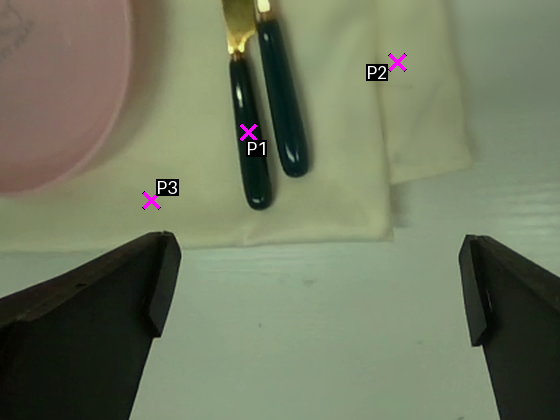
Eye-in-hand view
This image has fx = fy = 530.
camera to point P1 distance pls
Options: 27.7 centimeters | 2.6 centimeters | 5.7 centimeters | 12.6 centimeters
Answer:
27.7 centimeters
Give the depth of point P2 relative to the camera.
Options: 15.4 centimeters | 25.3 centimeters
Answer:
25.3 centimeters
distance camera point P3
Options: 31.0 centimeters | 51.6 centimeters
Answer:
31.0 centimeters
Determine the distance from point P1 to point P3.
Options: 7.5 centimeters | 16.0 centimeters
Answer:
7.5 centimeters
